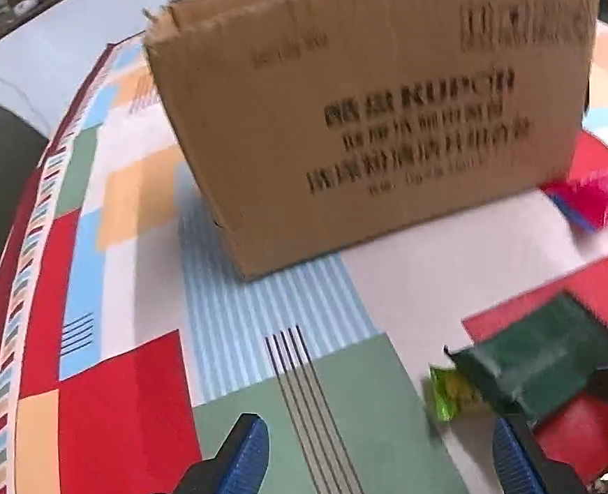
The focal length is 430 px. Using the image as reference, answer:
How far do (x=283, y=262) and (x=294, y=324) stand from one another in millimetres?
39

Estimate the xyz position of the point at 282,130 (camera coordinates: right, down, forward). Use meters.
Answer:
(-0.011, -0.054, 0.194)

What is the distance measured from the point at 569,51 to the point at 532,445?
21.0 centimetres

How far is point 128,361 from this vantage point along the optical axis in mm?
243

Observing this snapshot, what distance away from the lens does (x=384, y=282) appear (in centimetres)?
23.6

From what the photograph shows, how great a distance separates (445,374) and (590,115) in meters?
0.30

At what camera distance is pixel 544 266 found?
0.22 meters

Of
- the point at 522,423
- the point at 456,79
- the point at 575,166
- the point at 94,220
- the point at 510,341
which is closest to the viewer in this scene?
the point at 522,423

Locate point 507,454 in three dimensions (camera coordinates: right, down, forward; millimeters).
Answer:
(50, 51, 89)

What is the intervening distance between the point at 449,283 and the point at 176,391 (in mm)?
162

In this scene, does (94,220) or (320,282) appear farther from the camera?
(94,220)

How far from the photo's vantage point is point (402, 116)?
20.2 cm

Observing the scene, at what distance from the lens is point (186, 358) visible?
0.765 ft

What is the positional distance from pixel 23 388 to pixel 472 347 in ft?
0.96

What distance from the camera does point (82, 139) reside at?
1.689 ft

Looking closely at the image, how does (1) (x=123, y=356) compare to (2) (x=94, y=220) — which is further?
(2) (x=94, y=220)

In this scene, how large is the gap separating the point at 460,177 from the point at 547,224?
66 millimetres

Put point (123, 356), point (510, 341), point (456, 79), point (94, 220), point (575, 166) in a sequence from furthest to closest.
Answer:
point (94, 220) > point (575, 166) > point (123, 356) > point (456, 79) > point (510, 341)

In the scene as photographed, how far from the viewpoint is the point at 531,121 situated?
0.22 m

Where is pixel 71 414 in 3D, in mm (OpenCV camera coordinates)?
(-149, 95, 225)

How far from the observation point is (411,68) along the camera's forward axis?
18.4cm

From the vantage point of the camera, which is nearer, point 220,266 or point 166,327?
point 166,327

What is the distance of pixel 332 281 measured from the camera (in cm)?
24.5
